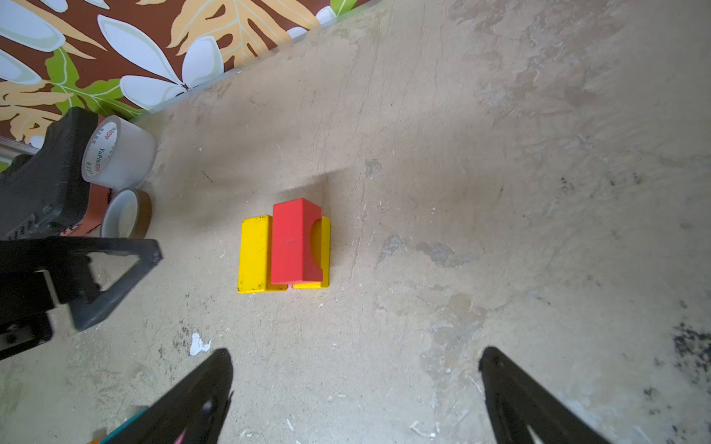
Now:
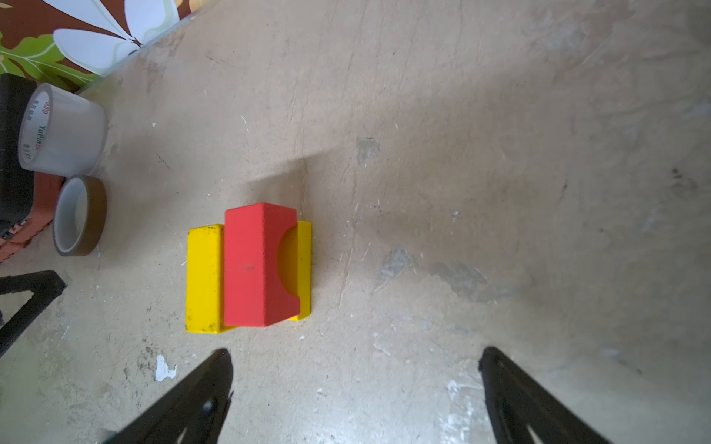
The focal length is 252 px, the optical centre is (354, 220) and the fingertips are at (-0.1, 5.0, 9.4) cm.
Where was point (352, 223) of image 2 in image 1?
[361, 218]
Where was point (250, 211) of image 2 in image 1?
[292, 204]
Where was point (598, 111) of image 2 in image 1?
[519, 144]
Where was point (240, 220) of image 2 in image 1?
[285, 210]
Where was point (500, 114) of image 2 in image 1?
[461, 144]
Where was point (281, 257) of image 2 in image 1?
[311, 238]
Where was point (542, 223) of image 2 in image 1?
[488, 213]
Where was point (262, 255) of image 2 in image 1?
[301, 233]
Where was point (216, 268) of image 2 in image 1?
[265, 245]
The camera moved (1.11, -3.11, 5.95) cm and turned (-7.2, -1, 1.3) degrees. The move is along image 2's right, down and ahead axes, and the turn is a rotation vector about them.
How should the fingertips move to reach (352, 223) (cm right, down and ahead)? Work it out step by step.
Same point in image 1: (361, 218)
Lens distortion: small
Corrected for the turn = (361, 218) rotated by (7.2, 1, -1.3) degrees = (365, 186)
Parallax in y = 186 − 223 = -37 px
Pixels from centre = 186 − 220 = -34 px
Depth = (focal length × move down − pixels from centre × move ahead) ÷ parallax = (252 × (-3.11) − (-34) × 5.95) ÷ (-37) = (-783.72 − (-202.3)) ÷ (-37) = -581.42 ÷ (-37) = 15.7 cm
Right of the camera = (x − centre x) × depth ÷ focal length = (352 − 354) × 15.7 ÷ 252 = -0.1 cm
Down from the camera = (y − centre y) × depth ÷ focal length = (223 − 220) × 15.7 ÷ 252 = 0.2 cm
From the fingertips = (right, down, depth) − fingertips = (-0.1, 0.2, 15.7) − (-0.1, 5.0, 9.4) = (0.0, -4.8, 6.3) cm
If I closed now, would that point be between the fingertips? no
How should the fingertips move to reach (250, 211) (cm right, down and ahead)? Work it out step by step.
Same point in image 1: (292, 204)
Lens distortion: small
Corrected for the turn = (292, 204) rotated by (7.2, 1, -1.3) degrees = (295, 173)
Parallax in x = 295 − 250 = 45 px
Pixels from centre = 295 − 354 = -59 px
Depth = (focal length × move right − pixels from centre × move ahead) ÷ parallax = (252 × 1.11 − (-59) × 5.95) ÷ 45 = (279.72 − (-351.05)) ÷ 45 = 630.77 ÷ 45 = 14.0 cm
Right of the camera = (x − centre x) × depth ÷ focal length = (250 − 354) × 14.0 ÷ 252 = -5.8 cm
Down from the camera = (y − centre y) × depth ÷ focal length = (211 − 220) × 14.0 ÷ 252 = -0.5 cm
From the fingertips = (right, down, depth) − fingertips = (-5.8, -0.5, 14.0) − (-0.1, 5.0, 9.4) = (-5.7, -5.5, 4.6) cm
If I closed now, would that point be between the fingertips? no
